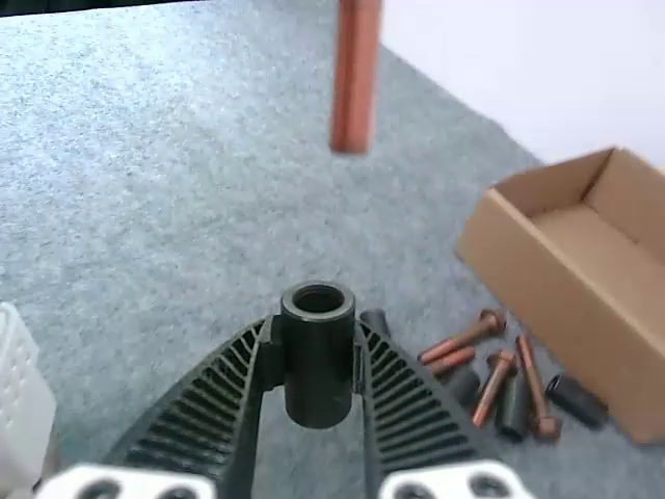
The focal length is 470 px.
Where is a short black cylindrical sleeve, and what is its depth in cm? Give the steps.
Location: (318, 364)
Edges: (315, 282), (315, 428)
Span in pixels = 428 - 282 = 146 px
Actual span ~ 4.2 cm
Distance = focal length * actual span / span in pixels = 470 * 4.2 / 146 = 13.5 cm
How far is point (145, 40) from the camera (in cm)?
53.0
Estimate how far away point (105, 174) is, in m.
0.378
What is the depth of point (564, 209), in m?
0.460
